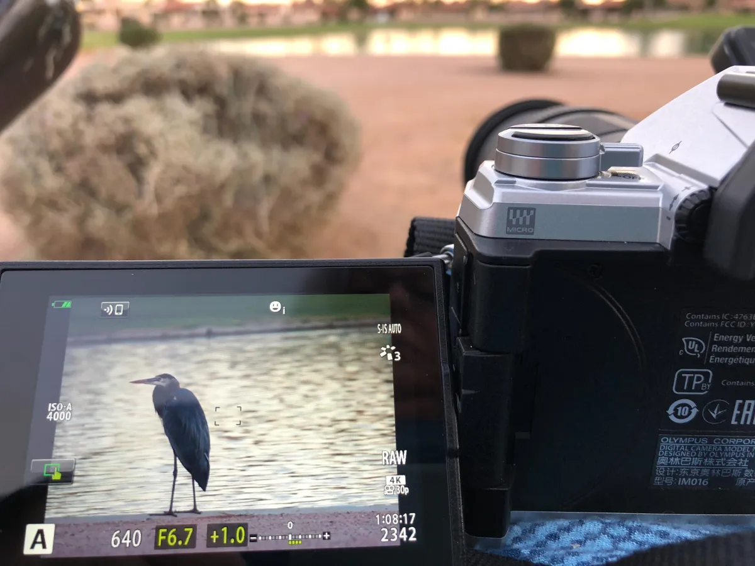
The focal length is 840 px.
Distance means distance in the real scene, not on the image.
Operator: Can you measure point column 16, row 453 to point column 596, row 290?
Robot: About 10.4 cm.
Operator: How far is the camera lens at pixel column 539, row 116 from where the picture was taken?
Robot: About 21.9 cm.
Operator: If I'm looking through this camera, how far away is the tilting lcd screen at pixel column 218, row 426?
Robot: About 14.8 cm.
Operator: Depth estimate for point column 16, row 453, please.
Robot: About 14.5 cm.
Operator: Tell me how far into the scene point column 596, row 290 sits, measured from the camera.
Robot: About 14.5 cm.
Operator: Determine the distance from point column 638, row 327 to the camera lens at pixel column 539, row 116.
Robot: About 8.9 cm.
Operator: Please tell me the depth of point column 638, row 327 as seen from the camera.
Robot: About 14.7 cm.
